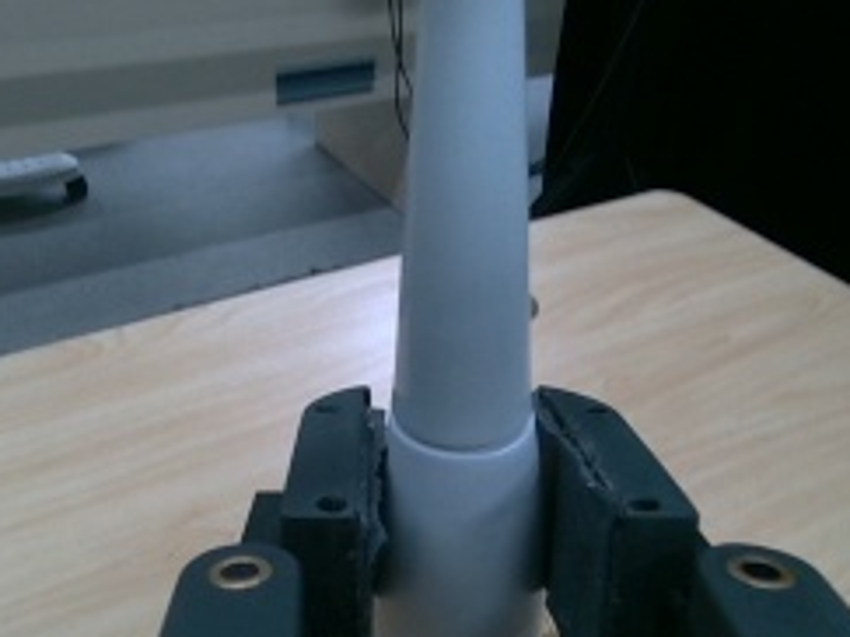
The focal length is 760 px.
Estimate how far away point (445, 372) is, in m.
0.086
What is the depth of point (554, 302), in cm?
51.7
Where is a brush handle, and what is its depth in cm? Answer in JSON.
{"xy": [463, 516], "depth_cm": 8.9}
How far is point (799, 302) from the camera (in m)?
0.531
